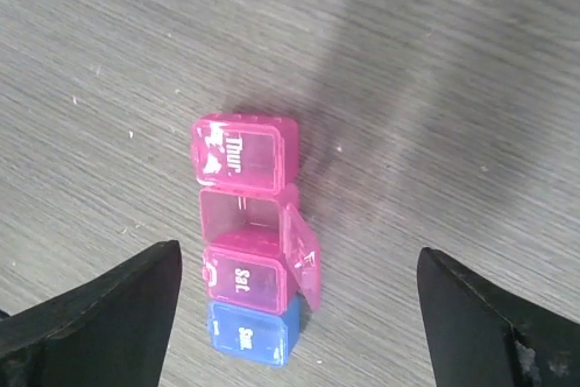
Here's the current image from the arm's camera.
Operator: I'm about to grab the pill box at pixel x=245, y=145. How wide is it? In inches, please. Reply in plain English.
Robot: I'd say 1.2 inches.
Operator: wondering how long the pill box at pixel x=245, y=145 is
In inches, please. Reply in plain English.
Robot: Roughly 1.7 inches.
